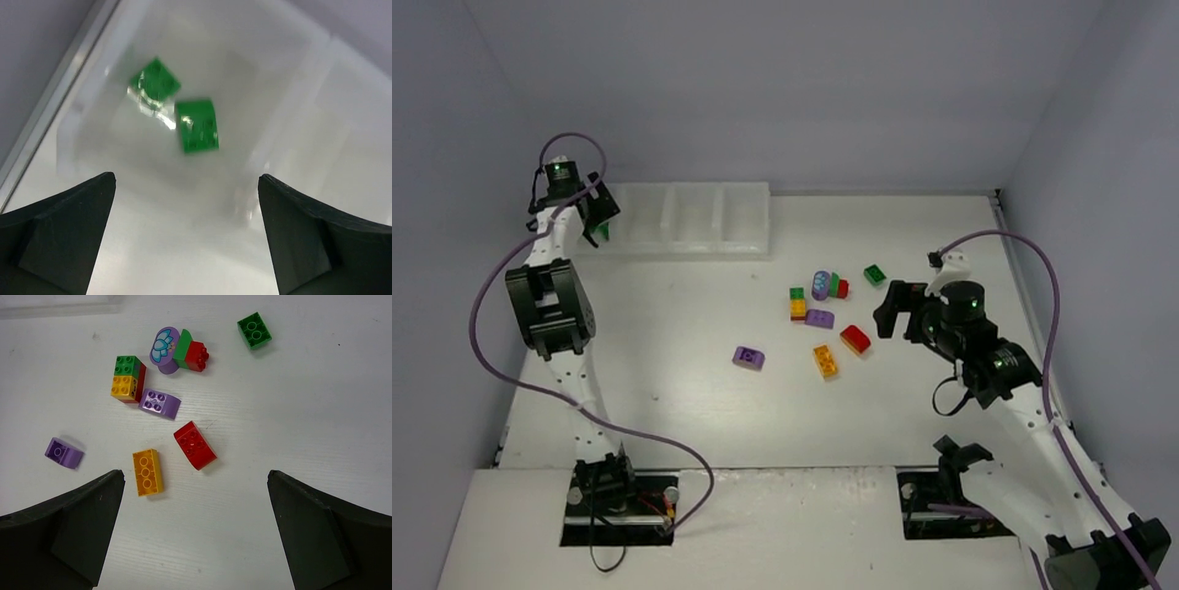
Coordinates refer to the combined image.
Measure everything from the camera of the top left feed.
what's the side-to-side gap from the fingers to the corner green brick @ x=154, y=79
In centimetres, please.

left: 2.8 cm

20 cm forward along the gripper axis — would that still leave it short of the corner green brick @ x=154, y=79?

no

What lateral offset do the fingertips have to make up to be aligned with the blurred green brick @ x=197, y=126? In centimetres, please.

right: 0.9 cm

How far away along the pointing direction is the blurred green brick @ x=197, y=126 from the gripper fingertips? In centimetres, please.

6.7 cm

